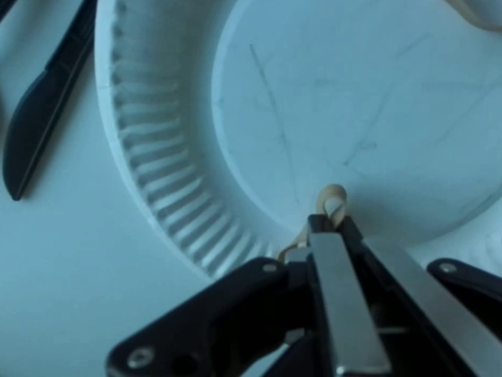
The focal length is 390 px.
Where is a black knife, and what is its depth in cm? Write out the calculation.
Pixel: (43, 100)
Edge pixels: (31, 84), (66, 101)
Span in the image = sqrt((66 - 31)^2 + (101 - 84)^2) = 39 px
Physical span: about 1.7 cm
Depth = focal length * physical span / span in the image = 390 * 1.7 / 39 = 17.0 cm
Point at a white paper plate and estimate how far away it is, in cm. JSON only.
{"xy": [278, 93], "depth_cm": 17.1}
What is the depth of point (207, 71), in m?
0.170
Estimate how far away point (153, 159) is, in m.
0.183
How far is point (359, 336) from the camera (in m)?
0.081
